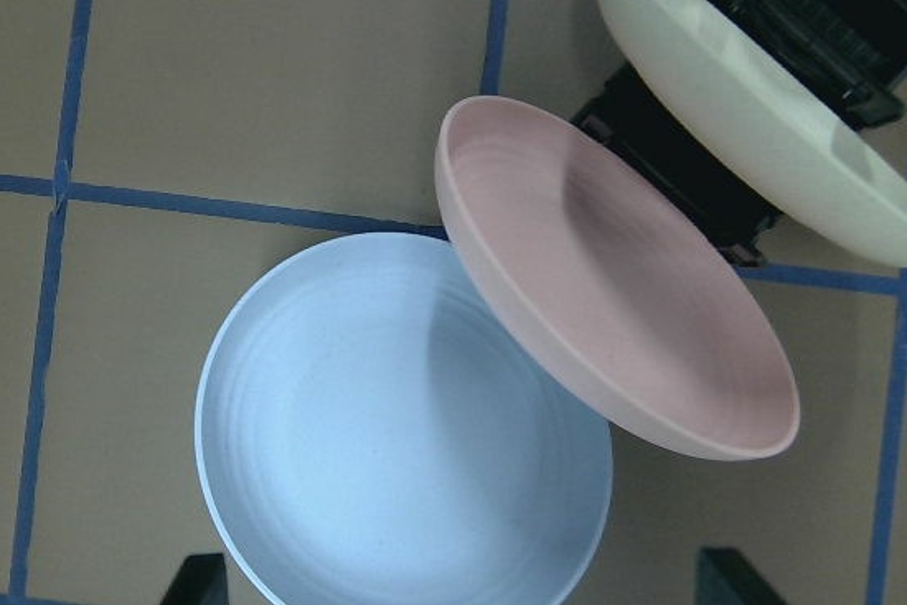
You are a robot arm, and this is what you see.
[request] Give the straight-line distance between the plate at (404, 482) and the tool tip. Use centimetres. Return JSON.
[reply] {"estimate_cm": 23.2}
